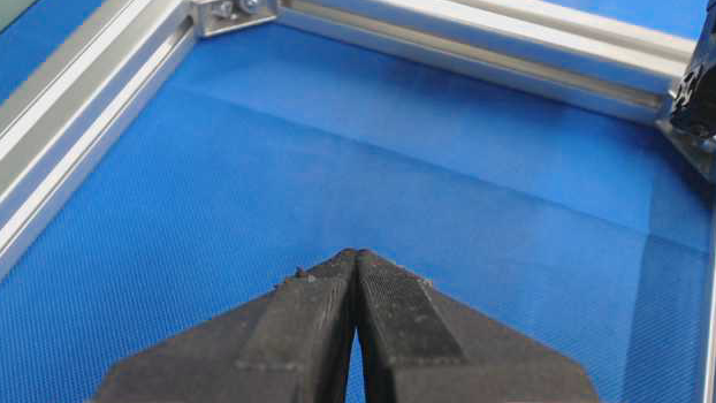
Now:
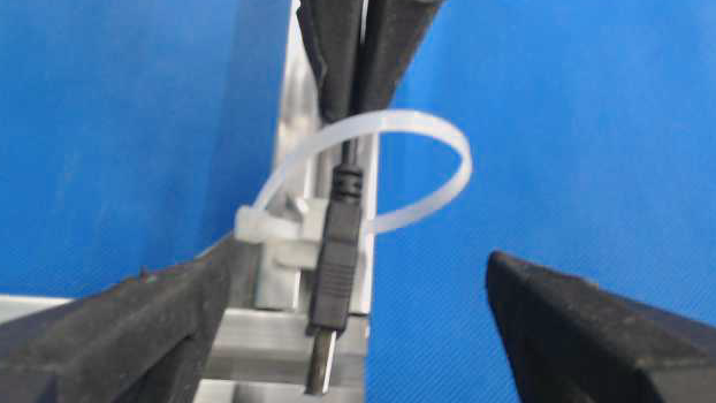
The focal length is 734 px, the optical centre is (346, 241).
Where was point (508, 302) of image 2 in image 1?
on the gripper
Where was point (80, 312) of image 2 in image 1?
on the gripper
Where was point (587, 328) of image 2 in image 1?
on the gripper
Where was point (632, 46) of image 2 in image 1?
out of view
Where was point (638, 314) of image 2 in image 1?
on the gripper
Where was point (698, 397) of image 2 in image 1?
on the gripper
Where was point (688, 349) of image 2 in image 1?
on the gripper
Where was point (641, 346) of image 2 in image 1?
on the gripper
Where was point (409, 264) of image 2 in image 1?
out of view
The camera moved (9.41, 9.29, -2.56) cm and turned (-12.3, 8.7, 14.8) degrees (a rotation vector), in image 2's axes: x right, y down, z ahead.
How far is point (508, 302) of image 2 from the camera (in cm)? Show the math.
Same point in image 1: it moves with the camera, so can't triangulate
Depth: about 13.8 cm
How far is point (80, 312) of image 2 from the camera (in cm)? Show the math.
Same point in image 1: it moves with the camera, so can't triangulate
Depth: about 9.9 cm
